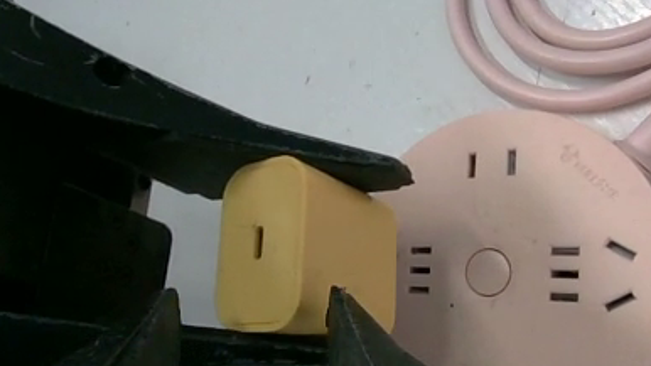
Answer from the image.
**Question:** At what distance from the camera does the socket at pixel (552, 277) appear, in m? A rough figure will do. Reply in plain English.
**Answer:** From the viewpoint of this photo, the socket at pixel (552, 277) is 0.18 m away.

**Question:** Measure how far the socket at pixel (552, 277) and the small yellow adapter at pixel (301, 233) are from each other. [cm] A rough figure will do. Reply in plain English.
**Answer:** The direct distance between the socket at pixel (552, 277) and the small yellow adapter at pixel (301, 233) works out to 8 cm.

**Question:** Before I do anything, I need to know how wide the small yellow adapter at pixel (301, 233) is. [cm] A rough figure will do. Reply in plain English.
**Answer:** From the image, the width of the small yellow adapter at pixel (301, 233) is estimated at 4 cm.

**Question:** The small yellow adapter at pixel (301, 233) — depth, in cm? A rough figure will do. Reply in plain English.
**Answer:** The z-distance from the camera to the small yellow adapter at pixel (301, 233) is 15 cm.

